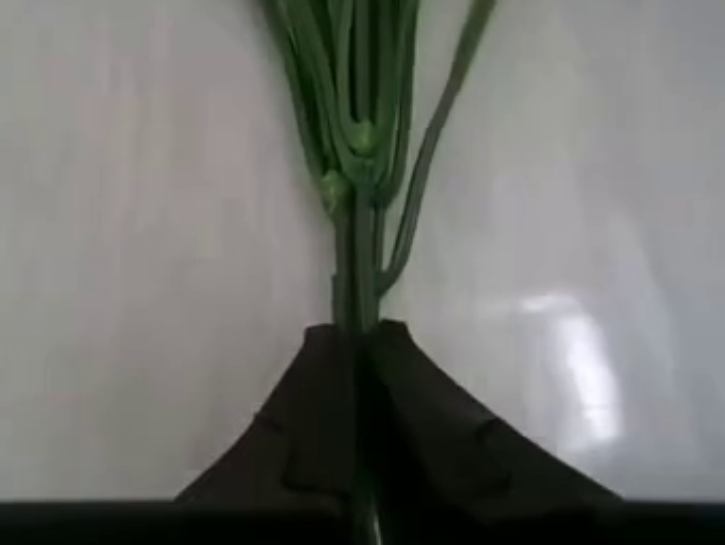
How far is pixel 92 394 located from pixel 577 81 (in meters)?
0.108

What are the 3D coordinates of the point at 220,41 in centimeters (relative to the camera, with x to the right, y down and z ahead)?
(-2.9, -4.7, 13.4)

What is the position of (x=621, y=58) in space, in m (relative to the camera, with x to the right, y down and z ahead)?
(0.050, -0.041, 0.135)

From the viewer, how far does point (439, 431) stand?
0.073 m

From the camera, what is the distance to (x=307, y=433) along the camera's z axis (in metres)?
0.070

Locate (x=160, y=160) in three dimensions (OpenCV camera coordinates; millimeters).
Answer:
(-39, -22, 128)

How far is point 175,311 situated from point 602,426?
0.251 ft

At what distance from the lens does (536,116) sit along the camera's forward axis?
5.21 inches

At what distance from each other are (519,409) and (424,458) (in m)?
0.056

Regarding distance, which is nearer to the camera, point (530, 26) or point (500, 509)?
point (500, 509)

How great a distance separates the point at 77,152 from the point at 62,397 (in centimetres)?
4.7

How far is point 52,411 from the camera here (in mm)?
118

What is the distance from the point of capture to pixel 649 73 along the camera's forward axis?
0.135m

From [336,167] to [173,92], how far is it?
38 millimetres

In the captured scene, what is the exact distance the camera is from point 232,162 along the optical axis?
0.422 ft

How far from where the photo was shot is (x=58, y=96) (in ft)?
0.428

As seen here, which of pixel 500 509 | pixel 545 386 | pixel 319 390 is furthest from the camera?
pixel 545 386

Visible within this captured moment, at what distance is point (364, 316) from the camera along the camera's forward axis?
0.118 metres

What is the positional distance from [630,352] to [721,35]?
0.065 metres

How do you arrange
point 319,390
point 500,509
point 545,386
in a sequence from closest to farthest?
1. point 500,509
2. point 319,390
3. point 545,386

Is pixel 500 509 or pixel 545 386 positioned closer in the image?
pixel 500 509

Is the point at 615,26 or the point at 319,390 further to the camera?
the point at 615,26

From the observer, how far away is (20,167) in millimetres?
127
